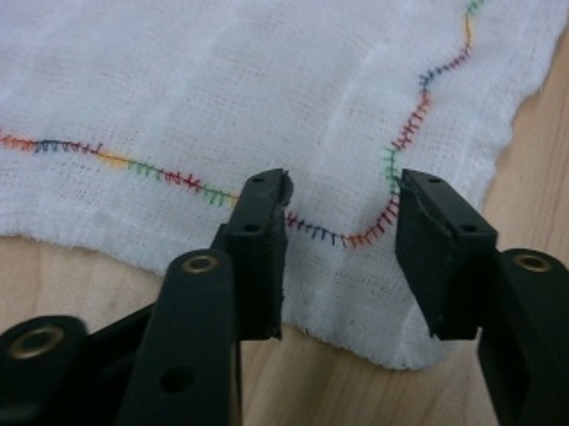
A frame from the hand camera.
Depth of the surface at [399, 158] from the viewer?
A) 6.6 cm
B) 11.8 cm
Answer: B
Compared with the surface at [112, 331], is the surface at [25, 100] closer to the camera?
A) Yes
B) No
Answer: B
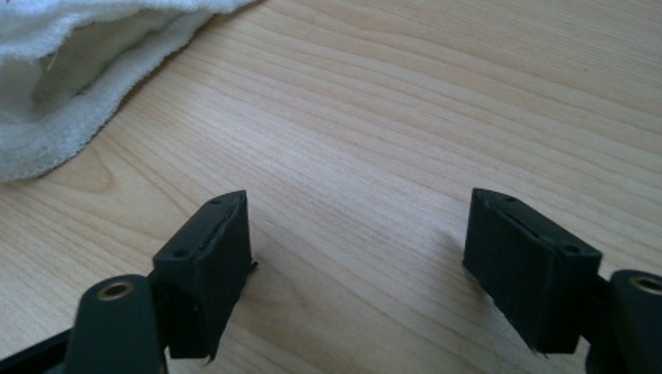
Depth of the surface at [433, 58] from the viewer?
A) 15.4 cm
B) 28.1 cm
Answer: A
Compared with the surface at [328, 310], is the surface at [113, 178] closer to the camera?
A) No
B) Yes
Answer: A
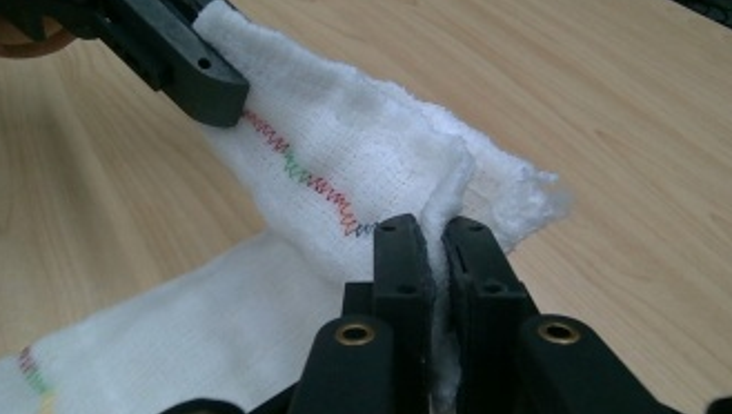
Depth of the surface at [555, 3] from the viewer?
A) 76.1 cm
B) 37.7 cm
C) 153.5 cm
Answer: B
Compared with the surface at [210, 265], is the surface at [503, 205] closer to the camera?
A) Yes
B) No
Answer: A
